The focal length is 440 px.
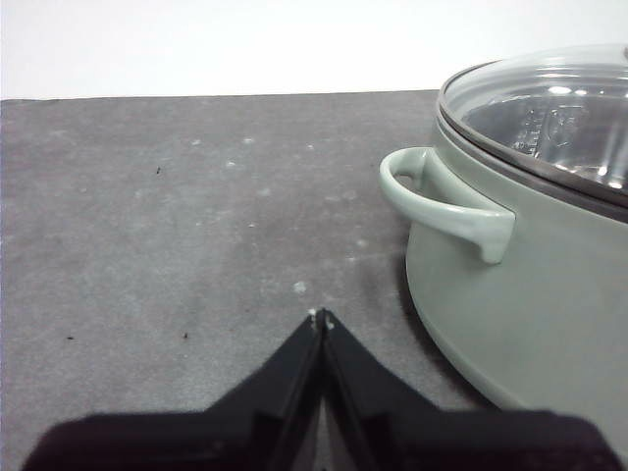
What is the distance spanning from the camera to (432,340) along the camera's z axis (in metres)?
0.28

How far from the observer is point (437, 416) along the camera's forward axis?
5.7 centimetres

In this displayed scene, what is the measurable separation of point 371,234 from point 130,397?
0.721ft

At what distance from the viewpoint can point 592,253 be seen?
0.522ft

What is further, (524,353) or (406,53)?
(406,53)

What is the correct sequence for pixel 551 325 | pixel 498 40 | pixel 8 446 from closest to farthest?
pixel 551 325 → pixel 8 446 → pixel 498 40

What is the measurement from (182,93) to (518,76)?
1.821 feet

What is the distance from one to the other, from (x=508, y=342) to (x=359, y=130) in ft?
1.43

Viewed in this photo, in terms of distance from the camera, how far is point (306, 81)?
71.7cm

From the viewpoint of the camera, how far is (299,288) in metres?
0.32

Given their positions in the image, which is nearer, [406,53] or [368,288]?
[368,288]

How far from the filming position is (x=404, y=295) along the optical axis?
1.037 ft

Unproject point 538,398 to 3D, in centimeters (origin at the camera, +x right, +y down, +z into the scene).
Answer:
(9.5, 7.2, 19.7)

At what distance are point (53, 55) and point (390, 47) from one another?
506mm

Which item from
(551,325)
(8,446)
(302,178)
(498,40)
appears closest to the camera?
(551,325)

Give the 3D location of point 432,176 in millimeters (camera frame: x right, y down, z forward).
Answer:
(55, -30, 222)

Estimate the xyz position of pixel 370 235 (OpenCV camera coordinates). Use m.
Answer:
(0.042, 0.000, 0.380)

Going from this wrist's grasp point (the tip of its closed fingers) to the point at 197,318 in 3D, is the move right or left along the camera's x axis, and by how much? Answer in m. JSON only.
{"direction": "left", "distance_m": 0.082}

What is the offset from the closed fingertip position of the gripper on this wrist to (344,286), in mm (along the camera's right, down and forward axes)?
(17, 10, 192)

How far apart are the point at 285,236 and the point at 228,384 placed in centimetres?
15.1

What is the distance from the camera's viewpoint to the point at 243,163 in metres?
0.50

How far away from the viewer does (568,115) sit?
1.003 ft

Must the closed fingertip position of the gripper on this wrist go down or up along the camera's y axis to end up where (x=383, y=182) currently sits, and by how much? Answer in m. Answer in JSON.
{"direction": "up", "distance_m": 0.052}

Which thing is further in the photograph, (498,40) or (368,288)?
(498,40)

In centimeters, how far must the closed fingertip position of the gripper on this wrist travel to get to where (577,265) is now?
10.0

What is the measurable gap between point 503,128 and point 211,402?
0.808 feet

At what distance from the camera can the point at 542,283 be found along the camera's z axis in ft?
0.58
